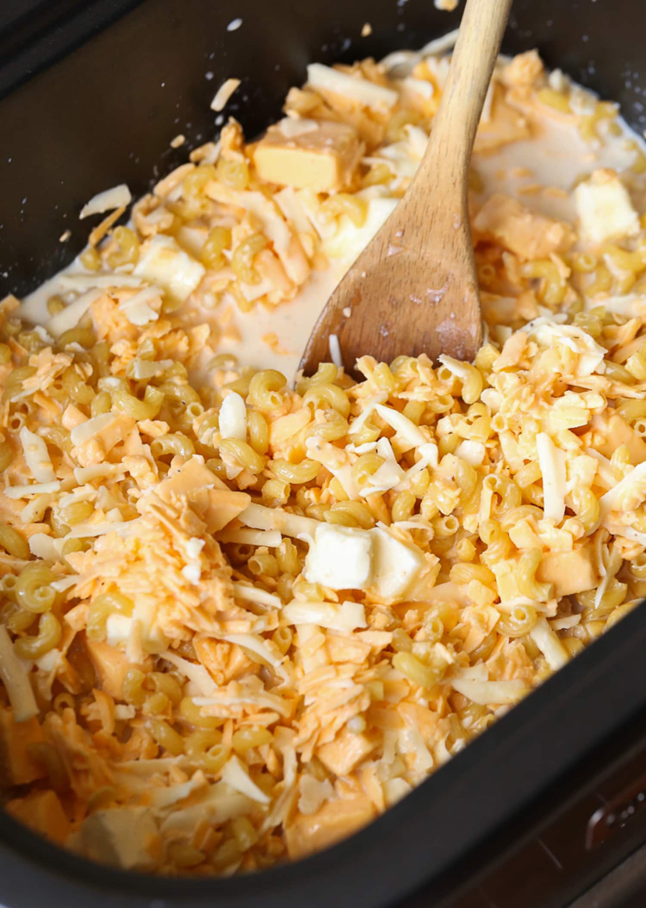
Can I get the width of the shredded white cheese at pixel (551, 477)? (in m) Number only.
0.008
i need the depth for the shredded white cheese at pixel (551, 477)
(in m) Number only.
0.471
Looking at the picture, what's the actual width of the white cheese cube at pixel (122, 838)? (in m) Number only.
0.025
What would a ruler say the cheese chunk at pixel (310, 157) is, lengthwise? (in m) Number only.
0.043
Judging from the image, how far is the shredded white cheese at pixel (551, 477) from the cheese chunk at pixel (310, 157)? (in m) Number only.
0.166
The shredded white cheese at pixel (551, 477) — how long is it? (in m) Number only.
0.031
